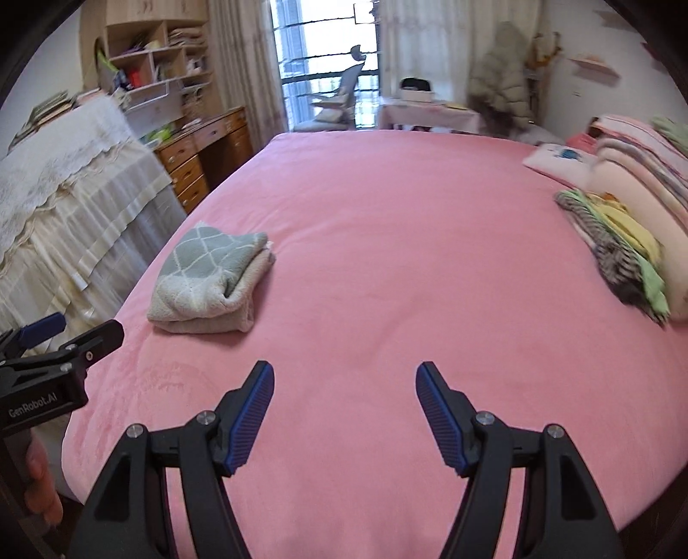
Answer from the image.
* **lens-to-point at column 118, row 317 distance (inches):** 17.0
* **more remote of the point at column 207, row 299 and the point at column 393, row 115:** point at column 393, row 115
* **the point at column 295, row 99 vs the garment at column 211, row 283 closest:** garment at column 211, row 283
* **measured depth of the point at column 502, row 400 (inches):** 12.3
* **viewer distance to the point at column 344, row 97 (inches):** 59.8
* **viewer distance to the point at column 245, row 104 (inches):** 68.1
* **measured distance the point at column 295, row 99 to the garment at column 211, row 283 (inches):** 94.6
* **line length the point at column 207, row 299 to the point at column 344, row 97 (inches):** 73.4
